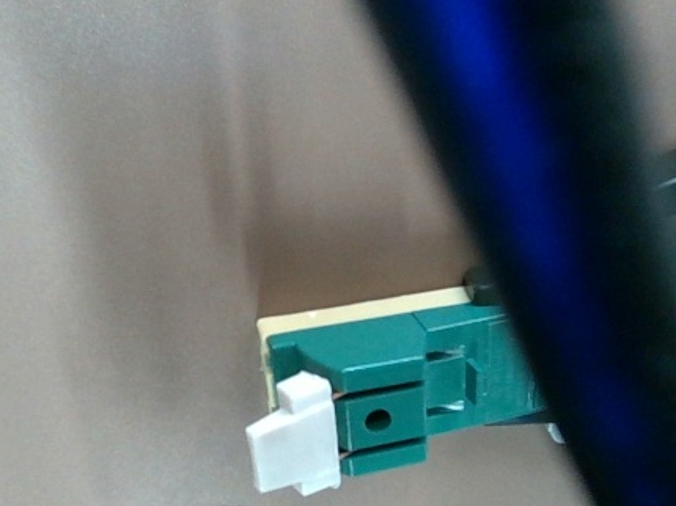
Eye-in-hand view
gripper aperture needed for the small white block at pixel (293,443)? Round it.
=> 1 in
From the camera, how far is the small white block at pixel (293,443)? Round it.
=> 7 in
